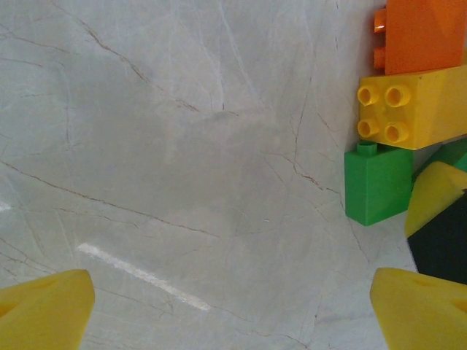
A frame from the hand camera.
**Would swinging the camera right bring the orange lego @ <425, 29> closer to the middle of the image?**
yes

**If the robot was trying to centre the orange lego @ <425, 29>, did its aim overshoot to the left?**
yes

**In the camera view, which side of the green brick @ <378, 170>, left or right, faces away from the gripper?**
right

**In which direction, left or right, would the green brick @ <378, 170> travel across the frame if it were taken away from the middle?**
right

